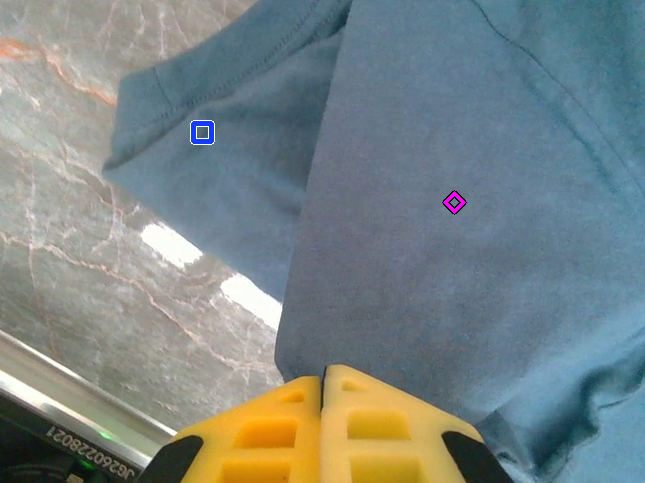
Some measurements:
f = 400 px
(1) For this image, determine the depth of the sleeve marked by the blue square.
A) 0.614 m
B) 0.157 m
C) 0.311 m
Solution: B) 0.157 m
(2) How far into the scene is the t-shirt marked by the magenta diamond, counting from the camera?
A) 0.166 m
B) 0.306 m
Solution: A) 0.166 m
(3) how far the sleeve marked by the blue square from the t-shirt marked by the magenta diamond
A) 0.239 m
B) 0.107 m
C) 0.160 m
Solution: B) 0.107 m
